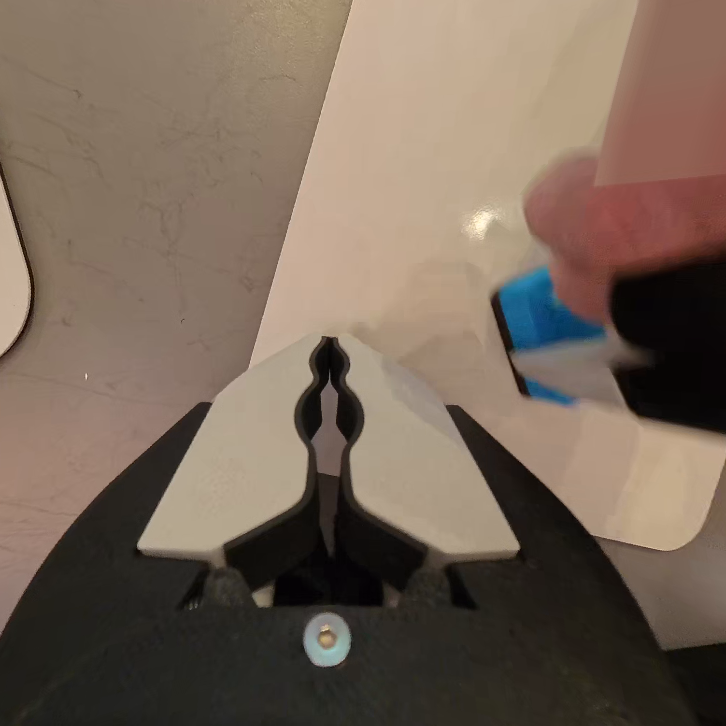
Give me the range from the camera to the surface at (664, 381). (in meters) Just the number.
0.09
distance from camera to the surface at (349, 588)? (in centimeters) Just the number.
15
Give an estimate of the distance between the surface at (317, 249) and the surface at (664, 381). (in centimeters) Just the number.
11
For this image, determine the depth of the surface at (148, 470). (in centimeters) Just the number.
7
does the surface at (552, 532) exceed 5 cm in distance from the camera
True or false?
true
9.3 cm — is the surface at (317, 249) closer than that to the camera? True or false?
false
